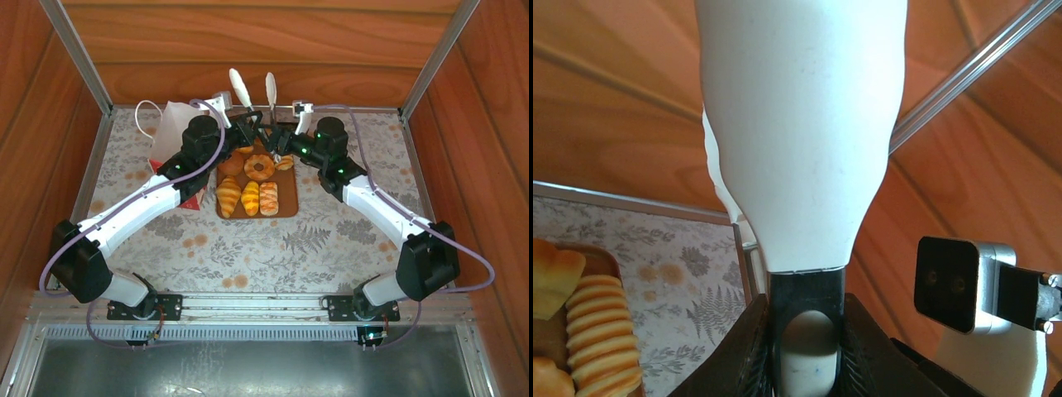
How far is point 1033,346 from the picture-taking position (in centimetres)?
13.4

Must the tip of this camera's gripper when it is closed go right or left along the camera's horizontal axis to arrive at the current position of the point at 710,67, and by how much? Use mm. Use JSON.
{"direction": "left", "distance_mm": 20}

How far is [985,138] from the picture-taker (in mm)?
644

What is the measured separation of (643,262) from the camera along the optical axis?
494 millimetres

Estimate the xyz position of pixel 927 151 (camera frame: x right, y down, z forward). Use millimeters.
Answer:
(288, -104, 713)

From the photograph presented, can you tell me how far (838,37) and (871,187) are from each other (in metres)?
0.03

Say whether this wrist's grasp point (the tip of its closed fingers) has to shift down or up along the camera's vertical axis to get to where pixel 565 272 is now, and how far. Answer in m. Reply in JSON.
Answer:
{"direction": "down", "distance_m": 0.044}

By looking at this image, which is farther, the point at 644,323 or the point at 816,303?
the point at 644,323

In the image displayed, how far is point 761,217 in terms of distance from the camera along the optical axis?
71 mm

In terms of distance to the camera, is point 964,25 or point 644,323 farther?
point 964,25

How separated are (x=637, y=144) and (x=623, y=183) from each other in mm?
86

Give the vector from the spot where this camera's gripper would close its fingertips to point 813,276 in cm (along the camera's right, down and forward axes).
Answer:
(0.2, -1.5, -2.3)

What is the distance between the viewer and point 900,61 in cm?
7.0

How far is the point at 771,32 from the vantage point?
0.06 m

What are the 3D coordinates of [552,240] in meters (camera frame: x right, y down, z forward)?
(-0.323, 0.057, 0.419)

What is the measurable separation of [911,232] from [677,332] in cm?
49.7

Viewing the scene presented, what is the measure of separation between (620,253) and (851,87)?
19.93 inches

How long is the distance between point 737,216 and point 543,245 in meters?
0.29

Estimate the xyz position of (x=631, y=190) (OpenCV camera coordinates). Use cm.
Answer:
(-29.9, -1.4, 57.6)

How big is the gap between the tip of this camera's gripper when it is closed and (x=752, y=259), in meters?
0.07

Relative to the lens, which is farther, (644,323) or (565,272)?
(644,323)

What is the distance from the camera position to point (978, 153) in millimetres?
648

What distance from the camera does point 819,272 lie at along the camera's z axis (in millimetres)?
73

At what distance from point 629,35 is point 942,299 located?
0.44m

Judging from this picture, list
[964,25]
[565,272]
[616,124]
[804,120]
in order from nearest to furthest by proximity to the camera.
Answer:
[804,120] < [565,272] < [616,124] < [964,25]

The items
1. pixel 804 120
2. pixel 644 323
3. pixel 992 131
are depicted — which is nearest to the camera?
pixel 804 120

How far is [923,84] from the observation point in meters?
0.67
